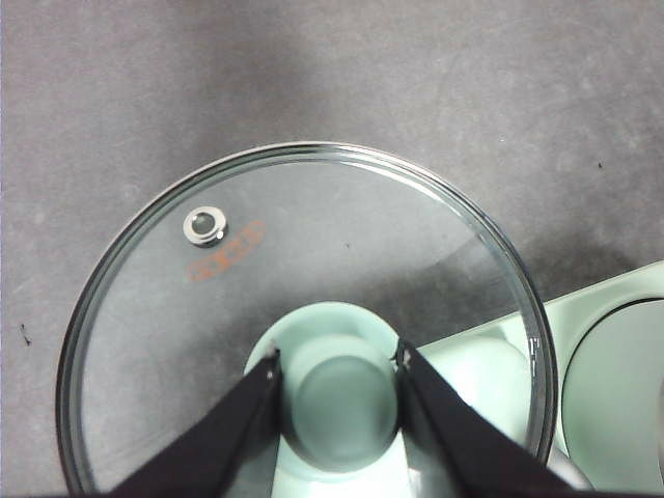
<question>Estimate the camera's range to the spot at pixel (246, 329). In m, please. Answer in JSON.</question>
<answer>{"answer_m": 0.341}</answer>
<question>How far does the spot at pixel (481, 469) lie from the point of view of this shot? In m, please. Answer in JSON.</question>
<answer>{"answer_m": 0.071}</answer>
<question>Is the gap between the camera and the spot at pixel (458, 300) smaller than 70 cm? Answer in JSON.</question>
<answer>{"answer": true}</answer>
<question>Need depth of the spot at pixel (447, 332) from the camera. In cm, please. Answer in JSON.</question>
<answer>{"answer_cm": 35.5}</answer>
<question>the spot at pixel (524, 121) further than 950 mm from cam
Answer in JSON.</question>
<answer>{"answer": false}</answer>
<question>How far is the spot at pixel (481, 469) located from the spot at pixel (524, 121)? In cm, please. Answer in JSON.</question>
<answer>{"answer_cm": 37.5}</answer>
